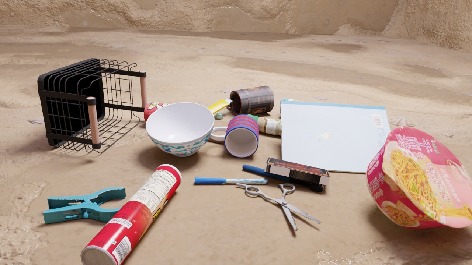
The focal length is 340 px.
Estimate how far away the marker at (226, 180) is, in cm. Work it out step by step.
Edge pixels: (194, 180), (268, 180)
Real span parallel to the image plane ≈ 14.1 cm
Span in pixels = 268 - 194 = 74 px
Depth = focal length × real span / span in pixels = 340 × 14.1 / 74 = 64.8 cm
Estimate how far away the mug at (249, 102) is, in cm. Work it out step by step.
Edge pixels: (229, 104), (274, 98)
Real span parallel to the image plane ≈ 13.4 cm
Span in pixels = √((274 - 229)² + (104 - 98)²) = 45 px
Depth = focal length × real span / span in pixels = 340 × 13.4 / 45 = 101.2 cm
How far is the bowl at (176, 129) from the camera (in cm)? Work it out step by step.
Edge pixels: (145, 127), (213, 127)
Real span parallel to the image plane ≈ 14.8 cm
Span in pixels = 213 - 145 = 68 px
Depth = focal length × real span / span in pixels = 340 × 14.8 / 68 = 74.0 cm
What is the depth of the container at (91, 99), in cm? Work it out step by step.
Edge pixels: (40, 102), (146, 102)
Real span parallel to the image plane ≈ 24.5 cm
Span in pixels = 146 - 40 = 106 px
Depth = focal length × real span / span in pixels = 340 × 24.5 / 106 = 78.6 cm
